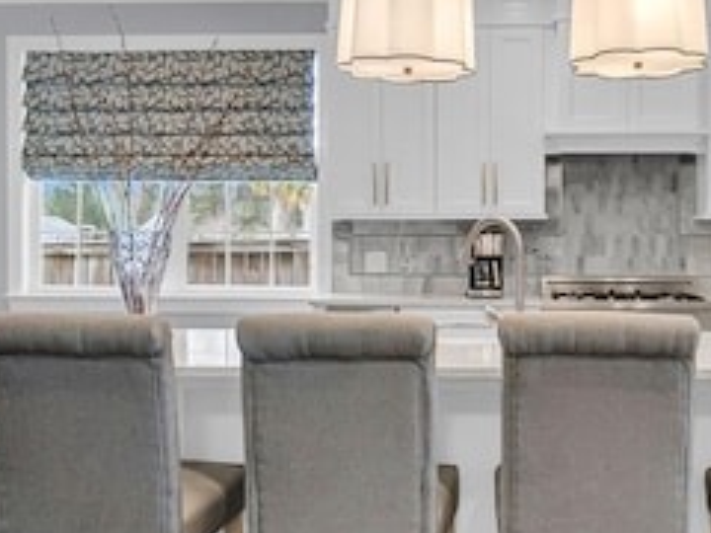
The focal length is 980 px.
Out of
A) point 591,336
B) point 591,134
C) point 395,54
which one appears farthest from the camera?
point 591,134

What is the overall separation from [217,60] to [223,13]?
278 mm

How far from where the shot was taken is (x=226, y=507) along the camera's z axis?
2.40 meters

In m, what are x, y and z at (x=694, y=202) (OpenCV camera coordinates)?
(1.90, -0.36, 5.31)

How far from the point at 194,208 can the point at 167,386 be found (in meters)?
3.95

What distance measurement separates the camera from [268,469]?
214cm

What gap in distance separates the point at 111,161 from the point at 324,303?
1.53m

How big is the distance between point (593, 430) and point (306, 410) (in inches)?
23.8

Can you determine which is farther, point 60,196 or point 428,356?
point 60,196

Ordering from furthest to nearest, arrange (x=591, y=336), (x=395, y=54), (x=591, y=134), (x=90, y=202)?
(x=90, y=202) → (x=591, y=134) → (x=395, y=54) → (x=591, y=336)

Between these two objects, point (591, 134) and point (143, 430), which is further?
point (591, 134)

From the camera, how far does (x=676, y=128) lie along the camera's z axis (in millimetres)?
4990

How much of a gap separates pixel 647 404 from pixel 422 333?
487 millimetres

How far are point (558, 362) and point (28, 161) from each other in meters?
4.68

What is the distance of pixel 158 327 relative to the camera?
209 centimetres

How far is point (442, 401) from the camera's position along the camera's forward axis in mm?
2592

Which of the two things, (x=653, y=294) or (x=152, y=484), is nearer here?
(x=152, y=484)

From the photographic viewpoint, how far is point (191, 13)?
5.85m

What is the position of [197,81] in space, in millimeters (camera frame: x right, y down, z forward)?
(-882, -1060, 5806)

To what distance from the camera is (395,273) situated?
224 inches

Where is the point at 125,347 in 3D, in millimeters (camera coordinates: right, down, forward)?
(-460, 167, 2089)

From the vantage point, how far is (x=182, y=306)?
230 inches

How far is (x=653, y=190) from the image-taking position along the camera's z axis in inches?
212
